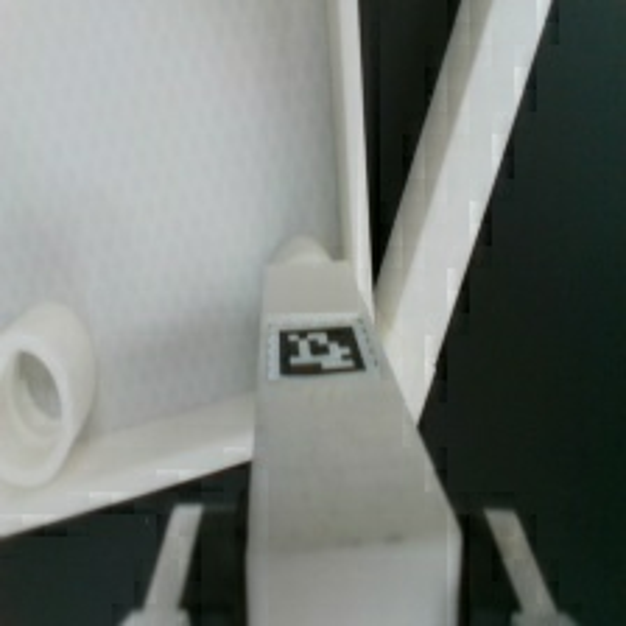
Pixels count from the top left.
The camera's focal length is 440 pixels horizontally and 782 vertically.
Depth estimate for the spot at pixel column 549, row 415, please. In centimetres, please. Tell me briefly.
Answer: 21.6 centimetres from the camera.
Estimate the distance between the camera and the spot at pixel column 157, row 431. In centimetres, please. Answer in a sentence.
Answer: Its depth is about 18.4 centimetres.
Tell me the distance from the viewpoint to the spot at pixel column 596, row 345. In centimetres, please. Tell me briefly.
Answer: Maybe 21.4 centimetres.
Looking at this photo, what's the depth of the spot at pixel column 339, row 152 (centimetres)? Answer in a sentence.
Answer: It's about 17.8 centimetres away.
the depth at the spot at pixel column 65, row 361 (centimetres)? Answer in a sentence.
Answer: It's 16.6 centimetres away.
Distance of the spot at pixel column 219, row 135 from the lens (centimetres)? Tell me briefly.
Answer: 17.5 centimetres from the camera.
How far away from the viewer does the spot at pixel column 152, row 29 sit (centimetres)? Answer in a sentence.
Answer: The camera is 16.6 centimetres from the spot at pixel column 152, row 29.
